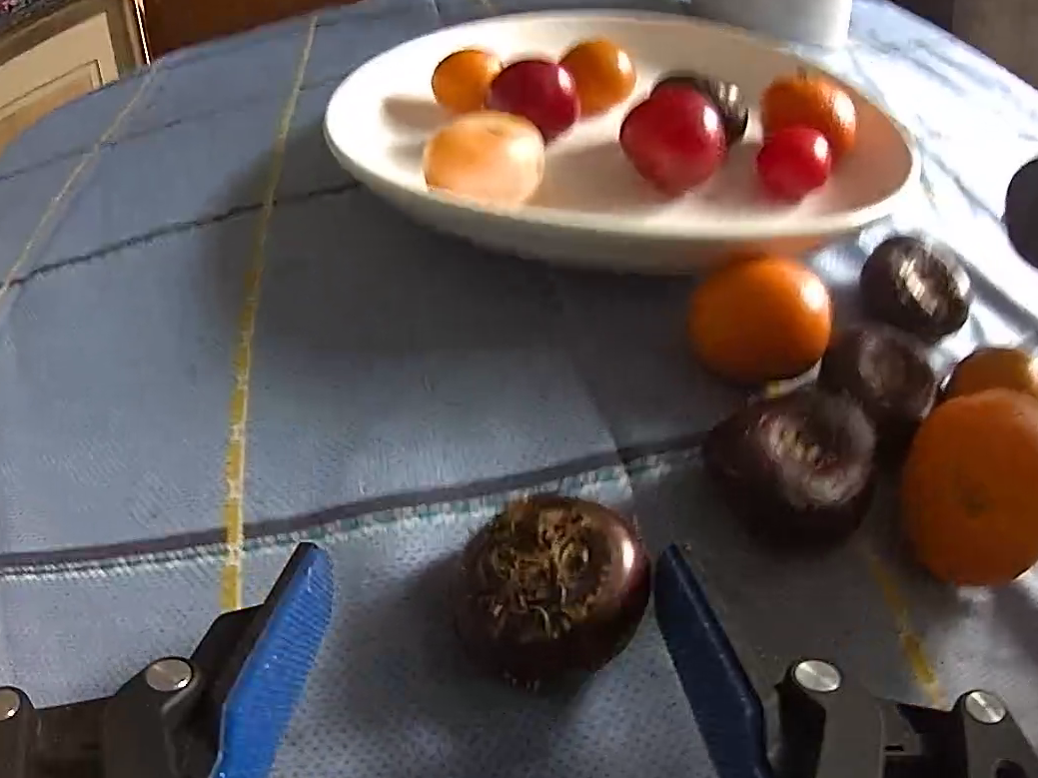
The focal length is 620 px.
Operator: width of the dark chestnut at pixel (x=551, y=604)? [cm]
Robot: approx. 3.7 centimetres
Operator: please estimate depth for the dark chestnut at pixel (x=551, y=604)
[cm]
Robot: approx. 10.9 centimetres
